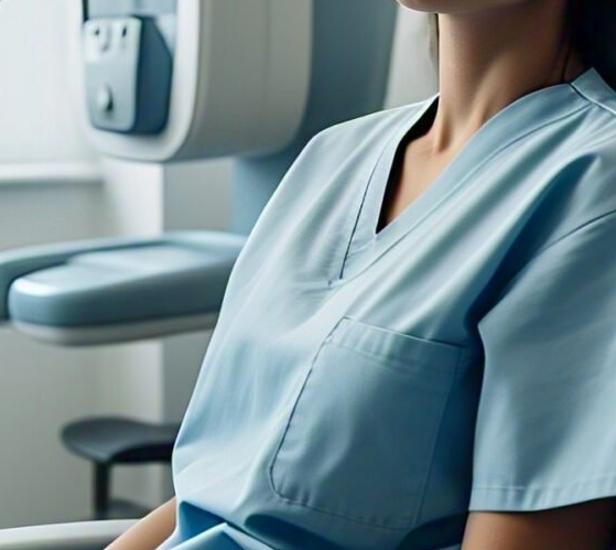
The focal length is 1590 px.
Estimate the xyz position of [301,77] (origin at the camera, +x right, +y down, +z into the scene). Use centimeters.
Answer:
(-1, -27, 212)

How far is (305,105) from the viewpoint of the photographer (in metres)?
2.14

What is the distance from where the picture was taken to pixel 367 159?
125cm

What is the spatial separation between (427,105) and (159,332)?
0.91 metres

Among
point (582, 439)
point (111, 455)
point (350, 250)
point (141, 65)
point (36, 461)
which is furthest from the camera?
point (36, 461)

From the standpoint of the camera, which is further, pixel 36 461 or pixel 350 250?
pixel 36 461

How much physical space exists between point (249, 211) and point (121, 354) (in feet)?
2.93

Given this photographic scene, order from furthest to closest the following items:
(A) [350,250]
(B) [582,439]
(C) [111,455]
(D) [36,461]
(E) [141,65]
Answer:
(D) [36,461] → (C) [111,455] → (E) [141,65] → (A) [350,250] → (B) [582,439]

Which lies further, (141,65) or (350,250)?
(141,65)

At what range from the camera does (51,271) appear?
84.8 inches

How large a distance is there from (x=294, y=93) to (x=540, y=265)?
1177mm

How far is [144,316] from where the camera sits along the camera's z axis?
2073 millimetres

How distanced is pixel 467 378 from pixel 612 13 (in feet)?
1.01

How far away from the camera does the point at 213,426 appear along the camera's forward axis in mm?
1176

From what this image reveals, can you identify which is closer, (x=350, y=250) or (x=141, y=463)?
(x=350, y=250)

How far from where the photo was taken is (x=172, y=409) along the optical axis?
118 inches

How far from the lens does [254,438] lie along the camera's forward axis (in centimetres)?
111

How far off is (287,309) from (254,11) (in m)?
1.00

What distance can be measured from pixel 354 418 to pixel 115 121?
1.26 metres

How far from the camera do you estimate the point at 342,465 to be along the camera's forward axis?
1022 mm

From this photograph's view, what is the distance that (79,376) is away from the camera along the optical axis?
10.3ft

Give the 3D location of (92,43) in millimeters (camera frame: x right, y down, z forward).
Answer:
(-308, -330, 2235)

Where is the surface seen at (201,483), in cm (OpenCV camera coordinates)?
(-8, 15, 114)
